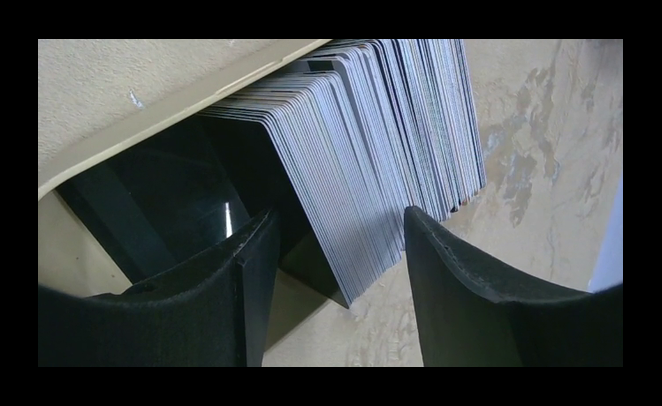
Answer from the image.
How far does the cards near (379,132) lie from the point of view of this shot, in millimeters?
137 mm

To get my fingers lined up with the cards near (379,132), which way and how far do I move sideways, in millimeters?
14 mm right

